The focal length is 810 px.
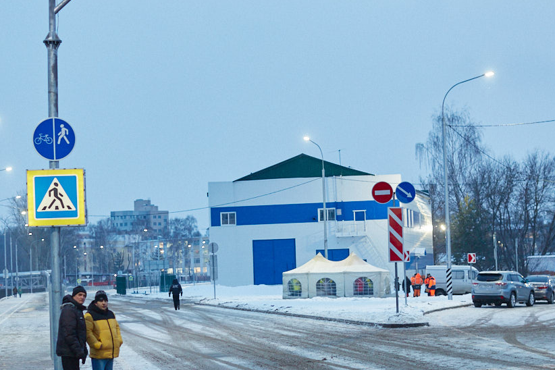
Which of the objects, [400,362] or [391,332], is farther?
[391,332]

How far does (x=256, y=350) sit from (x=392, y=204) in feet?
165

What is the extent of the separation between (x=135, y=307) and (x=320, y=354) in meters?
31.1

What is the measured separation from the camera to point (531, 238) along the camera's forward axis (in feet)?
251

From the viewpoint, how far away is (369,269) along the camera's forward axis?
4362cm

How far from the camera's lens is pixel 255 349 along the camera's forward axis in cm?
1876

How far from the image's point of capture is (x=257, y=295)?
5691cm

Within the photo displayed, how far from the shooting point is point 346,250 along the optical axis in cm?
6864

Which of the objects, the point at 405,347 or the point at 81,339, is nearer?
the point at 81,339

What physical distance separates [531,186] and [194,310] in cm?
4045

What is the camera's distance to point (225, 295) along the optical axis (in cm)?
5987

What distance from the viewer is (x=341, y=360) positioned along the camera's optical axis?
15714 millimetres

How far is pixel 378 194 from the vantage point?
25.5m

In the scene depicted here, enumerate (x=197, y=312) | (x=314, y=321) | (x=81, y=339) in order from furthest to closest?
(x=197, y=312) → (x=314, y=321) → (x=81, y=339)

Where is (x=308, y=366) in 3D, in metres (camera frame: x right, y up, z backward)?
(0.58, -3.35, -14.85)

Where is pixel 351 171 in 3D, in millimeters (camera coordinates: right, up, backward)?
(6650, 1241, -72113)

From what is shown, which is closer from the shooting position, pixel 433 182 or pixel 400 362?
pixel 400 362

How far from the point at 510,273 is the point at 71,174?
27.5 m

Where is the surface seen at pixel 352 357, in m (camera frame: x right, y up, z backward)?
(1.50, -3.48, -16.15)

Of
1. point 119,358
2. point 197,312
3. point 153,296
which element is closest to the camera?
point 119,358

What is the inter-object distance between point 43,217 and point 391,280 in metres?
48.5

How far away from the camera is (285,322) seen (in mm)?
28866

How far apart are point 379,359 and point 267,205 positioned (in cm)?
5403
